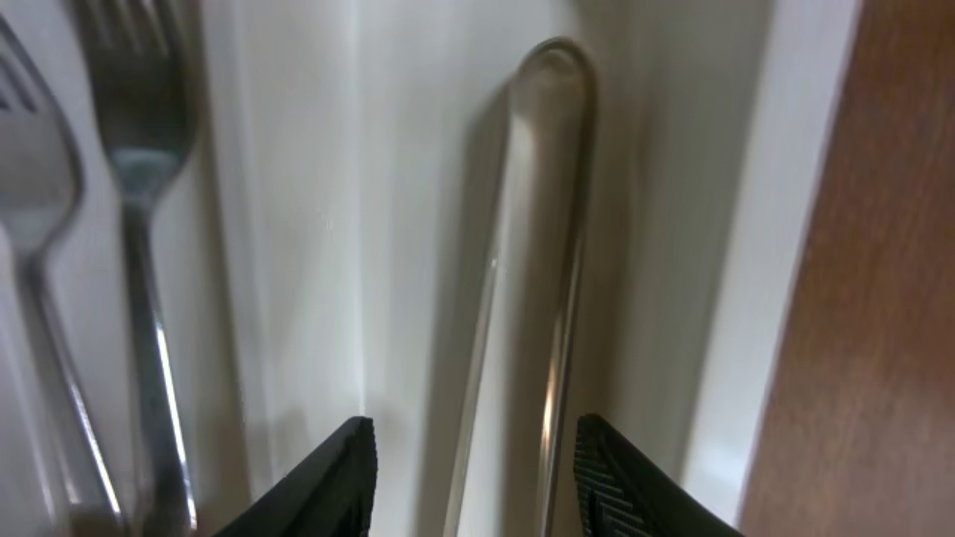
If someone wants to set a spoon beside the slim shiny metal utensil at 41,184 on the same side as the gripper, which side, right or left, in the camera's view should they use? right
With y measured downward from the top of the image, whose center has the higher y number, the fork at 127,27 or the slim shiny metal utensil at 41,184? the slim shiny metal utensil
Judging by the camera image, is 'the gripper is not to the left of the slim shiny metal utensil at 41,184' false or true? true
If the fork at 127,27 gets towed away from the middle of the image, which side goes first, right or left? left
